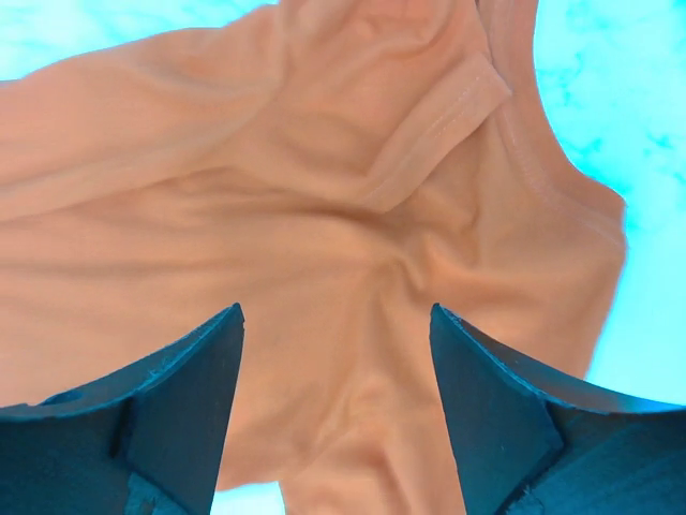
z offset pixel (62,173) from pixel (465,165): 4cm.
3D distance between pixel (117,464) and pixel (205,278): 22cm.
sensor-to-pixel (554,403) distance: 7cm.
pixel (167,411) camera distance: 8cm.
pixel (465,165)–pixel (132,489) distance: 23cm.
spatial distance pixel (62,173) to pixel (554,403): 33cm.
